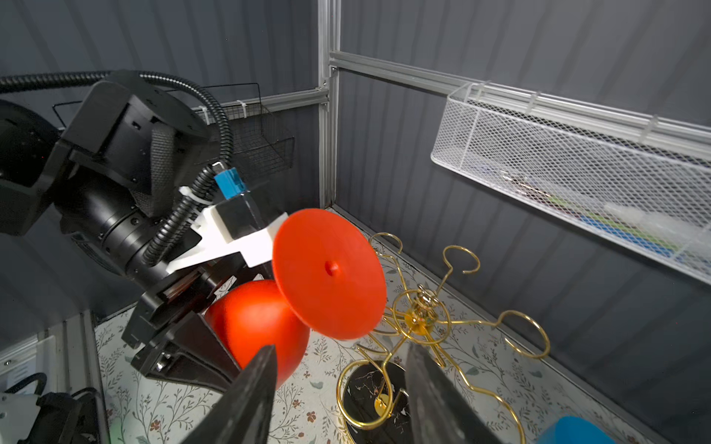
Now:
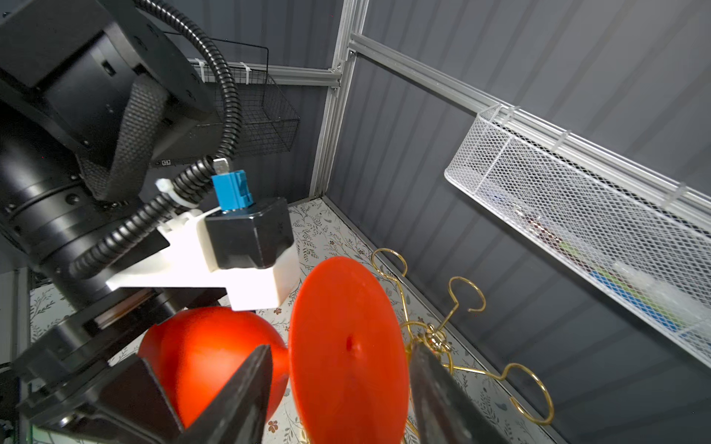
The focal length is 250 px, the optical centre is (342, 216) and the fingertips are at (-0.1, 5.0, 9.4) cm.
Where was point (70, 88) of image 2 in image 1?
[118, 146]
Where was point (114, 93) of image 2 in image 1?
[143, 140]
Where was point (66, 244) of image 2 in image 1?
[137, 251]
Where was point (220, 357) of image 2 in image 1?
[250, 310]
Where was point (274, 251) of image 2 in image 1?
[267, 218]
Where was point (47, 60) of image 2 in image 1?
[102, 132]
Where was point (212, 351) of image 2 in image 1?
[245, 308]
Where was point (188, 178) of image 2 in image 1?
[199, 182]
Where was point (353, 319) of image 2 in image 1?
[329, 249]
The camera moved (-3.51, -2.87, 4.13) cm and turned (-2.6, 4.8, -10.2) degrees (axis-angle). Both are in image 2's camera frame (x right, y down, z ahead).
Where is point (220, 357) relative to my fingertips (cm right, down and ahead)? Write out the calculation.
Same point in image 1: (250, 310)
Lens distortion: small
Without the rotation = (250, 310) rotated by (2.6, -4.8, 10.2) degrees = (212, 281)
Disparity in y = 281 - 357 = -76 px
Pixels from centre = 281 - 216 = 65 px
Depth = (focal length * move down - pixels from centre * move ahead) / disparity = (250 * (-2.87) - 65 * 4.13) / (-76) = (-717.5 - 268.45) / (-76) = -985.95 / (-76) = 13.0 cm
Right of the camera: about -6.4 cm
Down from the camera: about 6.9 cm
From the fingertips = (right, down, depth) - fingertips = (-6.4, 6.9, 13.0) - (-0.1, 5.0, 9.4) = (-6.3, 1.9, 3.6) cm
Between the fingers? no
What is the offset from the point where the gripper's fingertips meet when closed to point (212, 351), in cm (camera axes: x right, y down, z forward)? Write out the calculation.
Same point in image 1: (245, 308)
Lens distortion: small
Without the rotation = (245, 308) rotated by (2.6, -4.8, 10.2) degrees = (207, 278)
Disparity in y = 278 - 351 = -73 px
Pixels from centre = 278 - 216 = 62 px
Depth = (focal length * move down - pixels from centre * move ahead) / disparity = (250 * (-2.87) - 62 * 4.13) / (-73) = (-717.5 - 256.06) / (-73) = -973.56 / (-73) = 13.3 cm
Right of the camera: about -6.9 cm
Down from the camera: about 6.8 cm
From the fingertips = (right, down, depth) - fingertips = (-6.9, 6.8, 13.3) - (-0.1, 5.0, 9.4) = (-6.8, 1.8, 3.9) cm
Between the fingers? no
